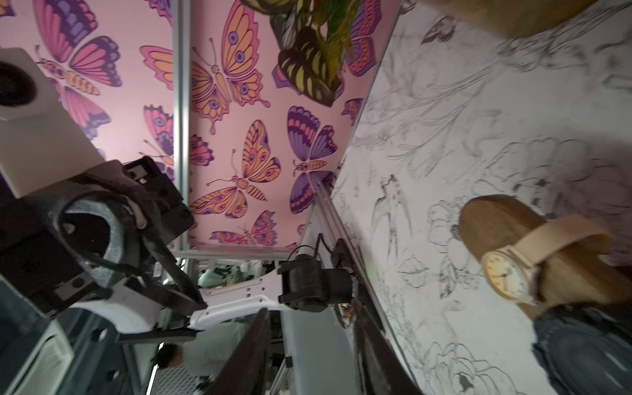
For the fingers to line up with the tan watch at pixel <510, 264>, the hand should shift 12.9 cm right.
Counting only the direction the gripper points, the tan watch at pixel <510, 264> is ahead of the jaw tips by 4.9 cm.
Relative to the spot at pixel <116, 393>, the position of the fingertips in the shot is higher.
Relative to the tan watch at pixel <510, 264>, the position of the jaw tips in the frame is lower.
